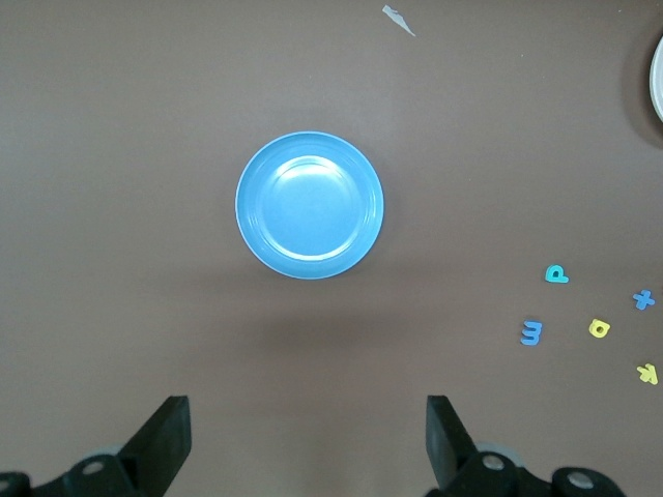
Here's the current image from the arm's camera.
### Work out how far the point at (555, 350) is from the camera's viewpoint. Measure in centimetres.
60.9 centimetres

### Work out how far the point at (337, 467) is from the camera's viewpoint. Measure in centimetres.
63.2 centimetres

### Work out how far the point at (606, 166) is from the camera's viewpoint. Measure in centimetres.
56.3 centimetres

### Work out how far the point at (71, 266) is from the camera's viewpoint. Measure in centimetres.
56.4 centimetres

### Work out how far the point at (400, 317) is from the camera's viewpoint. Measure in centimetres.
59.1 centimetres

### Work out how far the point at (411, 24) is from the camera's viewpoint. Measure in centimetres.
52.3 centimetres

